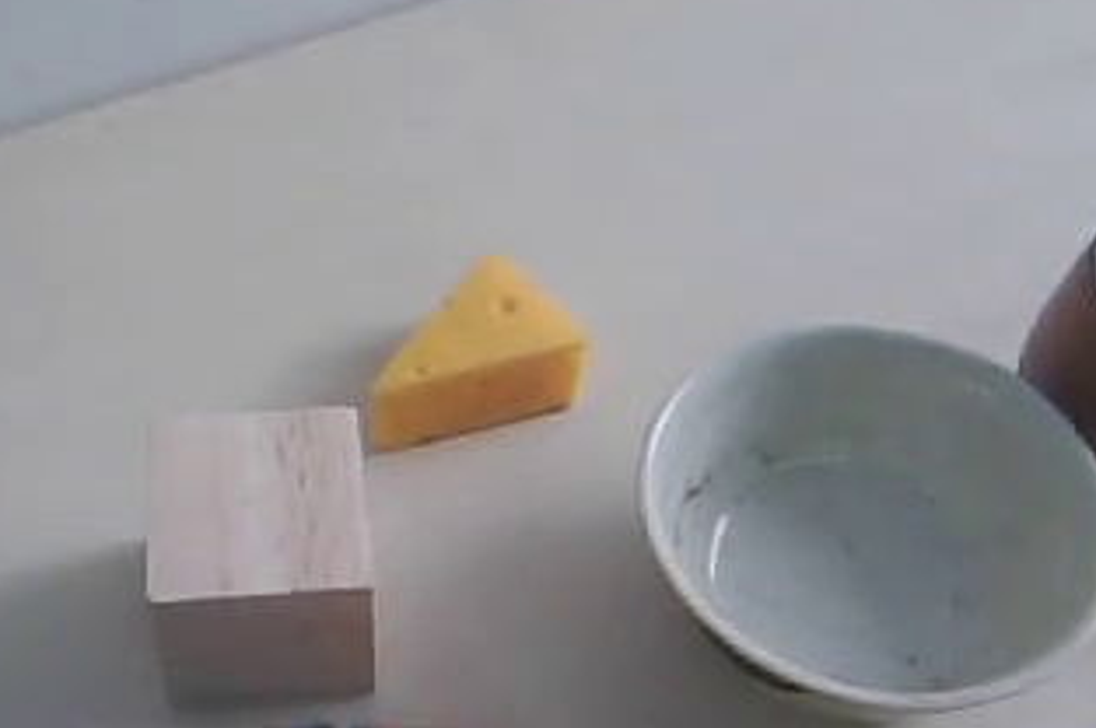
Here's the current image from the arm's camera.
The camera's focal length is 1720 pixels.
Q: If I add a logo on one half, which half keeps it off the wooden block @ 257,533, left or right?
A: right
Q: Turning the image 90 degrees counterclockwise, in which half would the wooden block @ 257,533 land, bottom or top?
A: bottom
